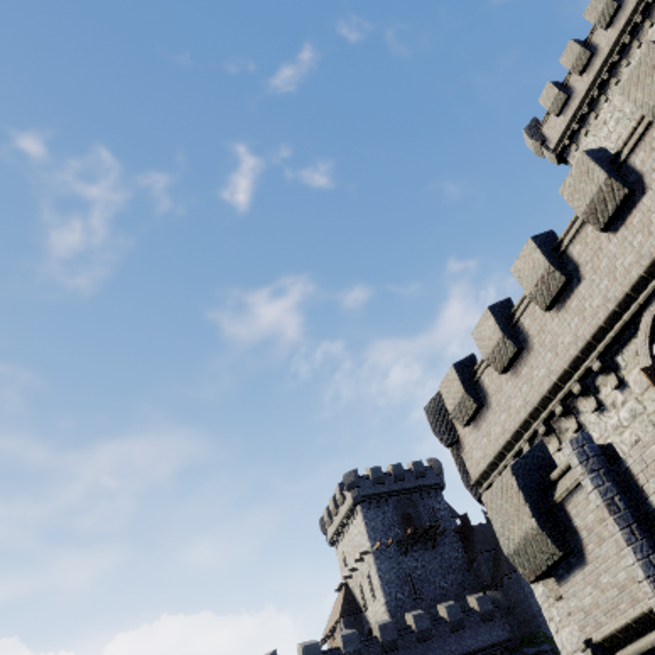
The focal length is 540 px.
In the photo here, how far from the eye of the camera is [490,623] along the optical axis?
4724 centimetres

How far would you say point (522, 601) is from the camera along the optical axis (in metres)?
49.3

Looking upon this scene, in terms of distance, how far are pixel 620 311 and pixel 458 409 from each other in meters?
7.63

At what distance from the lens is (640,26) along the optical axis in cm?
2321

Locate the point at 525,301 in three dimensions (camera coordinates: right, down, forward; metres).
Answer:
(6.25, -0.86, 16.17)

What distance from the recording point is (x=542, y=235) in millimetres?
15407

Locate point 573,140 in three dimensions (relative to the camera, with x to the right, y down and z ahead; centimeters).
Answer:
(1400, -1059, 2788)

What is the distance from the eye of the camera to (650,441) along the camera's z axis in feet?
29.1

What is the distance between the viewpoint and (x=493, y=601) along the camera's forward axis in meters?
48.5

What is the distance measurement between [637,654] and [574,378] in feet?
22.9

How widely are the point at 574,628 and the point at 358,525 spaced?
146 ft

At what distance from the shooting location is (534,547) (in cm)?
1060

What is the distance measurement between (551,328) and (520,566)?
6.81 metres

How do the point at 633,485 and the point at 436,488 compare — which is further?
the point at 436,488

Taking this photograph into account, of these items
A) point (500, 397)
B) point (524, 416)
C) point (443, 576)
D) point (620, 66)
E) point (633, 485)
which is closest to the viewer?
point (633, 485)

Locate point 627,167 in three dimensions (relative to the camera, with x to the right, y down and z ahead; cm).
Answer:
(759, -402, 1230)

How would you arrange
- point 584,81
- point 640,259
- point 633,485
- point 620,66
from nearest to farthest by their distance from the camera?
point 633,485 < point 640,259 < point 620,66 < point 584,81

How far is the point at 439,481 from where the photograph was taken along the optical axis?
6154cm

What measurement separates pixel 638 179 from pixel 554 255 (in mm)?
3330

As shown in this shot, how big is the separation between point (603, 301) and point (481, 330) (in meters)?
4.81

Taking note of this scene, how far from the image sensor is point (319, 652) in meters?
43.0

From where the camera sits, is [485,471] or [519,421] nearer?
[519,421]

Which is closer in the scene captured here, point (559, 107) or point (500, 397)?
point (500, 397)
